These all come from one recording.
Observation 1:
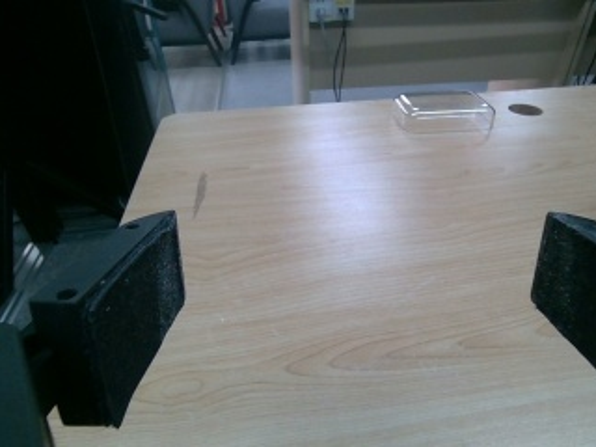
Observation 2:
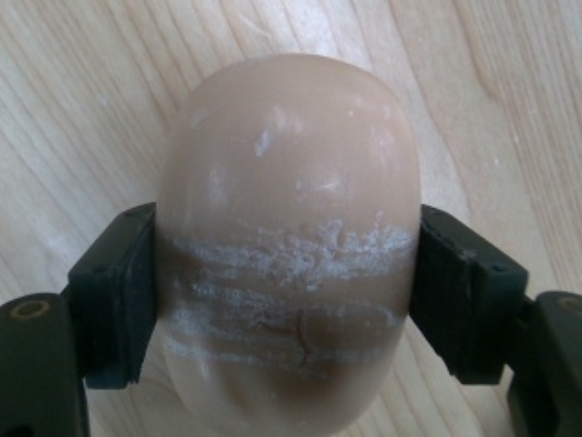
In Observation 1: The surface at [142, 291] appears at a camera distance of 7.8 centimetres.
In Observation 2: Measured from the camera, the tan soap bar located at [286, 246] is 7.2 centimetres away.
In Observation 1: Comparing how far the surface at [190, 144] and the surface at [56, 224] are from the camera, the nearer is the surface at [190, 144].
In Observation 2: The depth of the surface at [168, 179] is 7.6 centimetres.
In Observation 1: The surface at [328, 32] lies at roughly 147.8 centimetres from the camera.
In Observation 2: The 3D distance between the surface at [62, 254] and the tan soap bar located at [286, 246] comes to 7.1 centimetres.
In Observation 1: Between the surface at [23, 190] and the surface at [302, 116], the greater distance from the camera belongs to the surface at [23, 190].
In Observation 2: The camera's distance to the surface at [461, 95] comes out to 10.8 centimetres.
